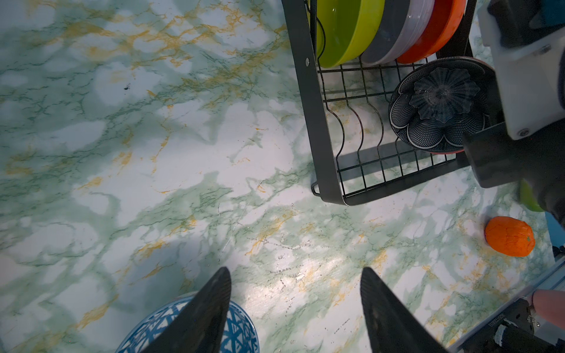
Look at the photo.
What move do the gripper fingers need, in their own frame, to reach the blue geometric bowl located at (240, 340)? Report lengths in centimetres. Reply in plain English.
=> Looks like 4.8 cm to the left, 13.1 cm down and 3.4 cm forward.
Measure the sideways offset of the dish rack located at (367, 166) from the jaws. Report lengths in centimetres. Tell me briefly.
=> Maybe 12.0 cm to the right.
Tell me how far into the scene the dish rack sits, measured from the camera. Report lengths in centimetres. Answer in a sentence.
=> I'd say 31.1 cm.
